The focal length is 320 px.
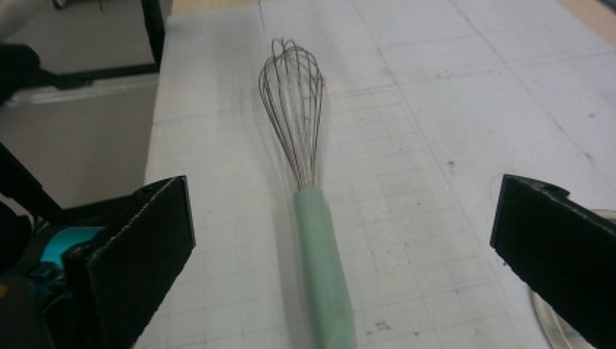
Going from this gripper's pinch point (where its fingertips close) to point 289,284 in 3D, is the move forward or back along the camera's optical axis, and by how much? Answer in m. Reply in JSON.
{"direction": "forward", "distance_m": 0.101}

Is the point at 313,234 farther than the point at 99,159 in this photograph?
No

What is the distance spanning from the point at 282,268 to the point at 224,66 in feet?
0.779

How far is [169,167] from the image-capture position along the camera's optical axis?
0.890ft

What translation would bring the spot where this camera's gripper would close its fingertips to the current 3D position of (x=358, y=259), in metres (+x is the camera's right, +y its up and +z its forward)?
(0.027, -0.054, 0.110)

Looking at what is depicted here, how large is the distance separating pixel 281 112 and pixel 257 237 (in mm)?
130

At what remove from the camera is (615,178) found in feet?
0.841

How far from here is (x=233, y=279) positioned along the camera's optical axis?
0.709 feet

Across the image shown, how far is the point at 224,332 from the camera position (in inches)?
7.77

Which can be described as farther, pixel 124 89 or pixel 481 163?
pixel 124 89

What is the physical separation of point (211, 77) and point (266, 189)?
0.159 meters

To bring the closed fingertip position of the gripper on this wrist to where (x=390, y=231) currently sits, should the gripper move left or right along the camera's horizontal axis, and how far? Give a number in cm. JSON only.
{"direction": "right", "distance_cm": 5.2}

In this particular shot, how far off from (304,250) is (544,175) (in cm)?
21.0

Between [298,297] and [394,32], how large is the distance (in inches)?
12.74

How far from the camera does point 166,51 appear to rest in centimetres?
36.7

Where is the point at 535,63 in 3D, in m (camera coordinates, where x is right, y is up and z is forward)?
(0.248, 0.120, 0.341)

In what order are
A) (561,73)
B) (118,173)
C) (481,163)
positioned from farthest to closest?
1. (118,173)
2. (561,73)
3. (481,163)

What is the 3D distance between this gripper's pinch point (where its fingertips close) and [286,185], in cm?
14.8

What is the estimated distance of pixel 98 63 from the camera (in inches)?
53.57

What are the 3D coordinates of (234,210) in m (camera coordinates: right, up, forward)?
(-0.057, -0.028, 0.247)

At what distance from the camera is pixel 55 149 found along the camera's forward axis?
1111mm

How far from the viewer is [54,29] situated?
152.2 centimetres

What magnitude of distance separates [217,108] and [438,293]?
0.818ft

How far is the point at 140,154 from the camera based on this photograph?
1086mm

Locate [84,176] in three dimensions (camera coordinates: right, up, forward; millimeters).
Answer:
(-738, -9, 1040)

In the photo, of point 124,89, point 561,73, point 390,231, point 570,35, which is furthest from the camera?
point 124,89

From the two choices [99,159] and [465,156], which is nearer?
[465,156]
